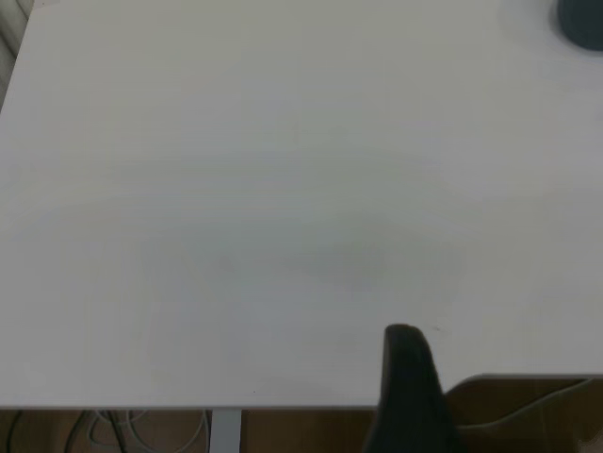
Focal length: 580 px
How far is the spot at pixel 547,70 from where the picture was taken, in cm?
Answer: 58.7 centimeters
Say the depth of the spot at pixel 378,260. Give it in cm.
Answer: 51.2 centimeters
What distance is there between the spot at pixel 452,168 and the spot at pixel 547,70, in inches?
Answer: 6.0 inches
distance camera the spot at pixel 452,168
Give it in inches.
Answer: 21.5 inches
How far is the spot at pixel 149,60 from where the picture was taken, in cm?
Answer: 61.6 centimeters
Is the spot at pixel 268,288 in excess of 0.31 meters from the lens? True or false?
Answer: true
